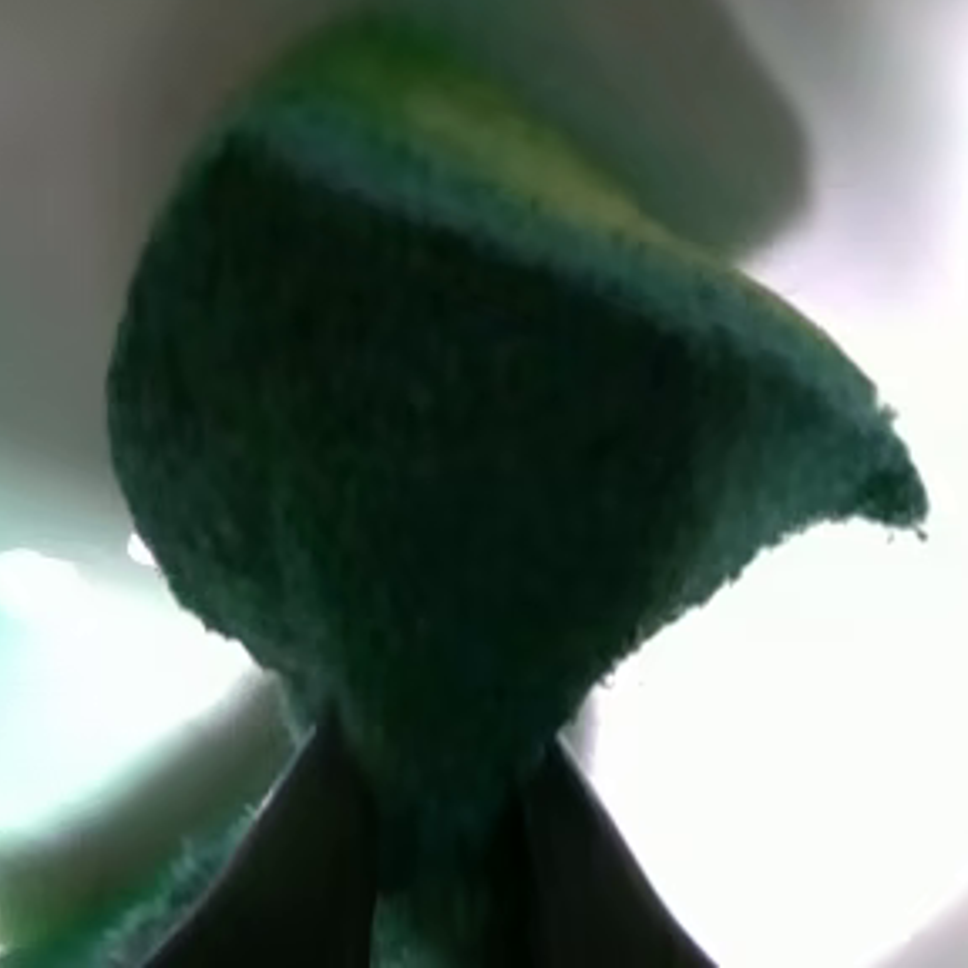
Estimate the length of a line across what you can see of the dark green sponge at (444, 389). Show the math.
Physical size ≈ 5.3 cm
Edge pixels: (232, 120), (641, 640)
Size in the image = sqrt((641 - 232)^2 + (640 - 120)^2) = 662 px
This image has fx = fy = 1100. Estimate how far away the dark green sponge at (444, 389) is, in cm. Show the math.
Depth = focal length * physical size / size in the image = 1100 * 5.3 / 662 = 8.8 cm
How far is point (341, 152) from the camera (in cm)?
8.7
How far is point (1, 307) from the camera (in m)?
0.093
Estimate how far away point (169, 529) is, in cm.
10.2
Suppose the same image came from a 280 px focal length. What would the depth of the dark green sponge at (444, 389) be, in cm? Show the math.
Depth = focal length * physical size / size in the image = 280 * 5.3 / 662 = 2.2 cm
